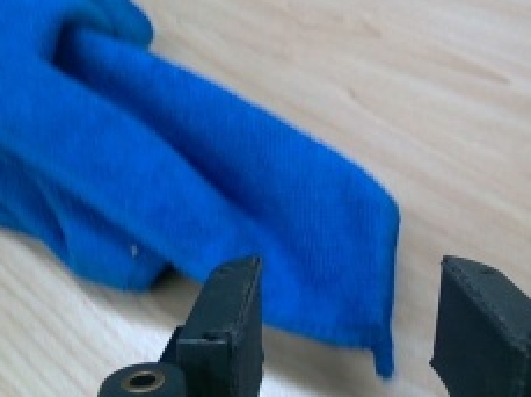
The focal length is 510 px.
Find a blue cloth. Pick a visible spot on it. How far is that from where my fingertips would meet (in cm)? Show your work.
Where the fingertips would meet: pixel (347, 293), depth ≈ 11.2 cm
Blue cloth: pixel (35, 128), depth ≈ 16.0 cm
Forward = object depth − fingertip depth = 16.0 − 11.2 = 4.8 cm
Right of the fingertips ≈ -9.5 cm
Down from the fingertips ≈ -5.0 cm
Straight-line distance = √(forward² + right² + down²) = √(4.8² + (-9.5)² + (-5.0)²) = 11.8 cm
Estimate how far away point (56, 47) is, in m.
0.184
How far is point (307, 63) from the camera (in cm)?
25.1
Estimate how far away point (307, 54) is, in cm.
25.7
